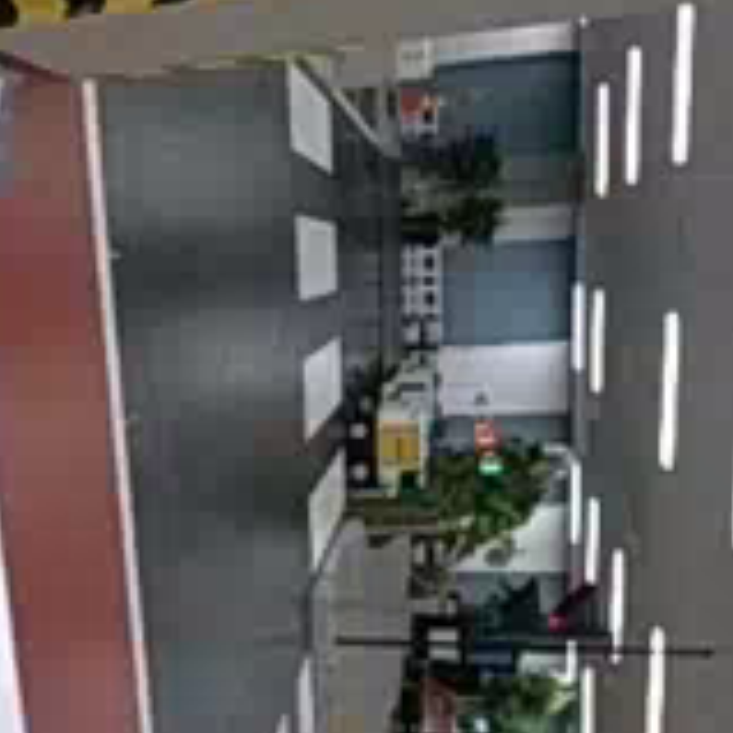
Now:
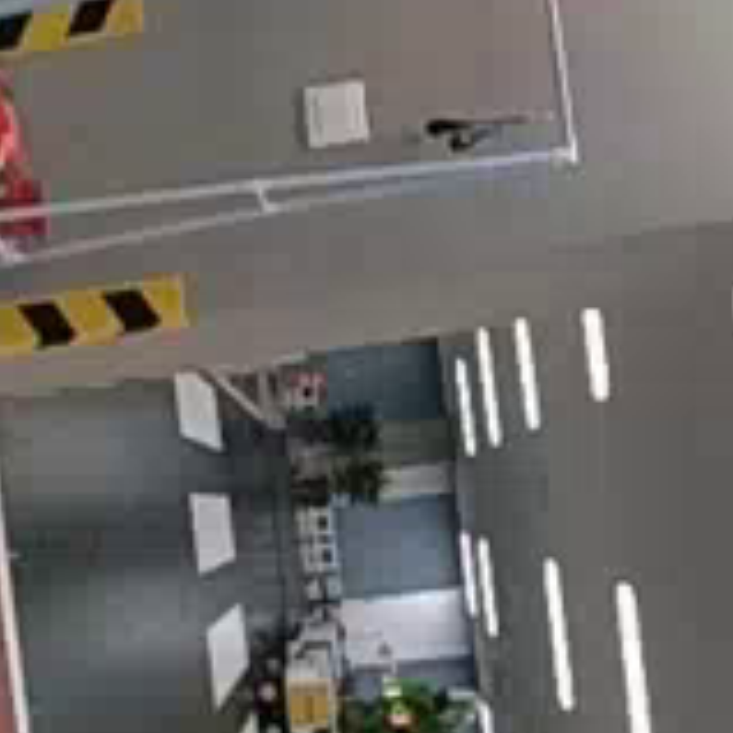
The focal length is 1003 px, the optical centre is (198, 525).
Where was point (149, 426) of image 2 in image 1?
[260, 131]
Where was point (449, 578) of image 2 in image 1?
[556, 331]
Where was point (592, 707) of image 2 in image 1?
[694, 468]
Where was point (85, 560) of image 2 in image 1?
[185, 271]
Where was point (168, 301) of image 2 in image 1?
out of view
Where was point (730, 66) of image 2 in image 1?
out of view
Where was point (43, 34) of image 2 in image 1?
out of view
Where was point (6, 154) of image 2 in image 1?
out of view
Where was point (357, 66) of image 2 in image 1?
out of view
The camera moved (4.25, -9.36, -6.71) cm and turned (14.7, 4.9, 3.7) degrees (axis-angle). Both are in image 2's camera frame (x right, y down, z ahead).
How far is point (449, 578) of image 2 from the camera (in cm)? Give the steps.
Same point in image 1: (556, 331)
Lens distortion: small
Corrected for the turn = (556, 331) rotated by (-14.7, -4.9, -3.7) degrees = (452, 573)
Shift in y = 573 - 578 = -5 px, too small to triangulate
Estimated depth ≈ 1106.4 cm
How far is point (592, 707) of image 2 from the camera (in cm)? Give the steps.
Same point in image 1: (694, 468)
Lens distortion: small
Corrected for the turn = (694, 468) rotated by (-14.7, -4.9, -3.7) degrees = (601, 696)
Shift in y = 696 - 707 = -11 px
Pixels from centre = 696 - 525 = 171 px
Depth = (focal length × move down - pixels from centre × move ahead) / shift = (1003 × (-9.36) - 171 × (-6.71)) / (-11) = (-9388.08 - (-1147.41)) / (-11) = -8240.67 / (-11) = 749.2 cm
